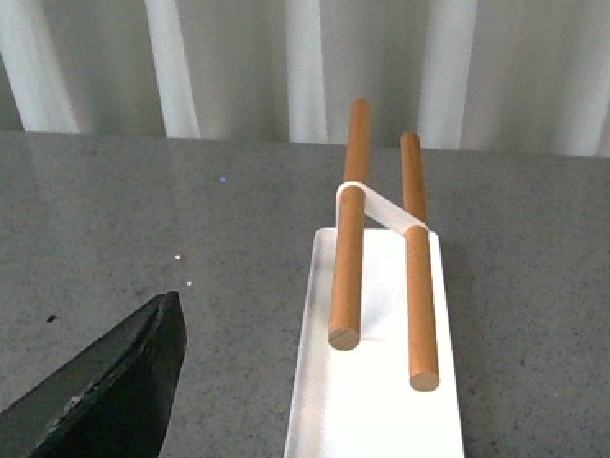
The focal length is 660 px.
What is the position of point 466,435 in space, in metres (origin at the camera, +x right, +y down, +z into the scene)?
(0.102, 0.130, 0.412)

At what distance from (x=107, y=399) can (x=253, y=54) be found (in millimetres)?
675

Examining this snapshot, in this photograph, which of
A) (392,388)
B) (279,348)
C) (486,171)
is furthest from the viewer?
(486,171)

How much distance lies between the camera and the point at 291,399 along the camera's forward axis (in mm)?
444

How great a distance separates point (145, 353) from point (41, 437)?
1.8 centimetres

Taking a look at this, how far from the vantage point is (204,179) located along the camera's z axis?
677 mm

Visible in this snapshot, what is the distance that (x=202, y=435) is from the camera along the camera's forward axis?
42.4cm

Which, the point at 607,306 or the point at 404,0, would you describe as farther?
the point at 404,0

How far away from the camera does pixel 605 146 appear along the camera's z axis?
2.291 ft

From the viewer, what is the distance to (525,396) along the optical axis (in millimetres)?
436

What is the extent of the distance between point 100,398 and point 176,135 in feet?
2.301

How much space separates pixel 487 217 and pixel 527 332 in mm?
155

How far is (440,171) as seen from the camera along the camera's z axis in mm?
683

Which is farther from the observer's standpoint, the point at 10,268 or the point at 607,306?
the point at 10,268

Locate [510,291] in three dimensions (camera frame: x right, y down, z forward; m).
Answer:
(0.169, 0.051, 0.524)

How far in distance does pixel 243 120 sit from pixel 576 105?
37.8cm

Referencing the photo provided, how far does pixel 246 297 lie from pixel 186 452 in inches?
5.58

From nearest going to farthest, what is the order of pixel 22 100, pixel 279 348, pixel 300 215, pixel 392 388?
pixel 392 388
pixel 279 348
pixel 300 215
pixel 22 100

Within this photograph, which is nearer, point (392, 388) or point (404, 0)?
point (392, 388)

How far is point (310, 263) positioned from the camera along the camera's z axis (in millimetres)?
555

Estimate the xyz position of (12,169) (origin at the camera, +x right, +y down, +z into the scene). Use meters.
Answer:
(-0.296, -0.062, 0.702)

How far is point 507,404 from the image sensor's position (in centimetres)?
43.1

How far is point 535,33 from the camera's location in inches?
25.80
